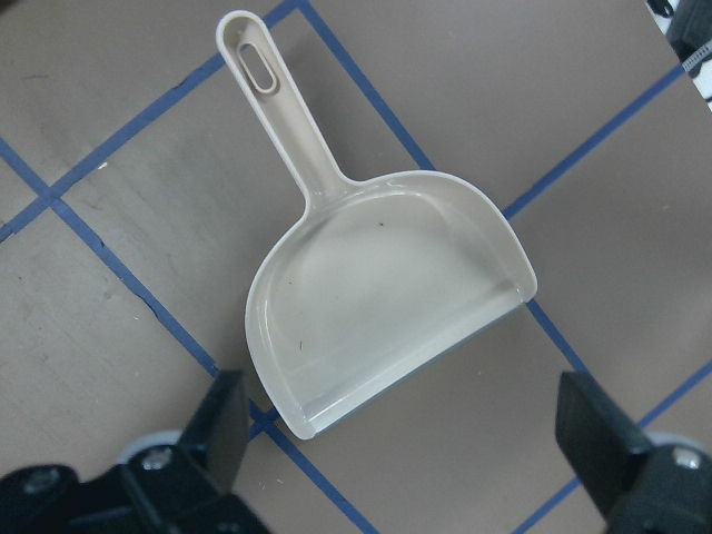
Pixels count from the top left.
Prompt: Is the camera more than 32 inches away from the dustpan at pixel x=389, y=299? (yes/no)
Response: no

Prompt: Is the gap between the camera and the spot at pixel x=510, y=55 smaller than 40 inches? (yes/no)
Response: yes

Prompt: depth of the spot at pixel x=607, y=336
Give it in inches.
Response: 17.9

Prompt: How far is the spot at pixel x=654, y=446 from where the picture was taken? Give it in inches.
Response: 4.1

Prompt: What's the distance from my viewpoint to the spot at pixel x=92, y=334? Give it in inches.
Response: 15.4

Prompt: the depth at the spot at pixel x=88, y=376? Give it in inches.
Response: 15.4

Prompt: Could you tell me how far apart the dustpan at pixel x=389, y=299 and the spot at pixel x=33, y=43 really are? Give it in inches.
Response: 12.9

